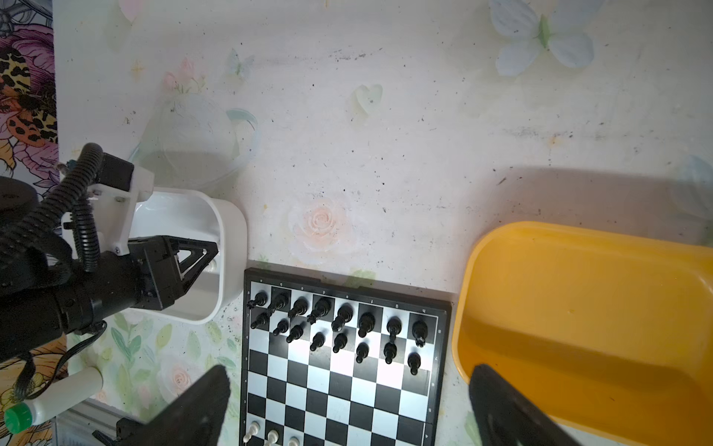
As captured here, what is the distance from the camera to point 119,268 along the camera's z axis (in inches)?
9.31

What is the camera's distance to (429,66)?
0.950 feet

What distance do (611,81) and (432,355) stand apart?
325 mm

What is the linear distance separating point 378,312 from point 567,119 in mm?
283

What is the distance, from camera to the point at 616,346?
0.26 metres

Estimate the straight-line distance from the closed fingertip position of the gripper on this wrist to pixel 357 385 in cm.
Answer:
26.8

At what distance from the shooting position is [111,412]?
0.49 m

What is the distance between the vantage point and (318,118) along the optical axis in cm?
32.9

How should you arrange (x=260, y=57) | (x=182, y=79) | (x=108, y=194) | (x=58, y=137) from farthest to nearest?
(x=58, y=137), (x=182, y=79), (x=260, y=57), (x=108, y=194)

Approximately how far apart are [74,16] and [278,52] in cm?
40.4

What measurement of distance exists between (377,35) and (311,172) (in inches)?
6.86

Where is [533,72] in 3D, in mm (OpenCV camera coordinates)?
(194, -162, 263)

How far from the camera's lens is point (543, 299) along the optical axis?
0.27 meters

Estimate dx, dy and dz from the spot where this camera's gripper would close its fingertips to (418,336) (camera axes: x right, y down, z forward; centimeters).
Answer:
(7.9, 5.6, 19.0)

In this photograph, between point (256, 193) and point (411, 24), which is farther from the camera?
point (256, 193)

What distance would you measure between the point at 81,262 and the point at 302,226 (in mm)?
214

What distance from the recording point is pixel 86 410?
0.51m

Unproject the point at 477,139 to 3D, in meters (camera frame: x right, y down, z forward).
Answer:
(0.144, -0.102, 0.283)

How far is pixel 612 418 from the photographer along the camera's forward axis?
23.1cm

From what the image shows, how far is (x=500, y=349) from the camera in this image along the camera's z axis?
0.29 meters

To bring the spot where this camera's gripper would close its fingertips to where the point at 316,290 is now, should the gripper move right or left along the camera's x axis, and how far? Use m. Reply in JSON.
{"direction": "left", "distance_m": 0.044}

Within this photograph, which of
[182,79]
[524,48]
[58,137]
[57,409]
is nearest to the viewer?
[524,48]

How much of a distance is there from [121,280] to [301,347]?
0.21 metres

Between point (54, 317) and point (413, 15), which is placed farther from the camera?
point (413, 15)

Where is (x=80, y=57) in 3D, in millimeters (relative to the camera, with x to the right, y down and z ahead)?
(-466, -291, 434)

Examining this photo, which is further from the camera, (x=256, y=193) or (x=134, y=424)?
(x=134, y=424)

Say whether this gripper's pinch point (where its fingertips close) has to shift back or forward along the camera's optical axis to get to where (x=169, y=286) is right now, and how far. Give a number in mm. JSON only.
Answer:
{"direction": "forward", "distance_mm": 162}
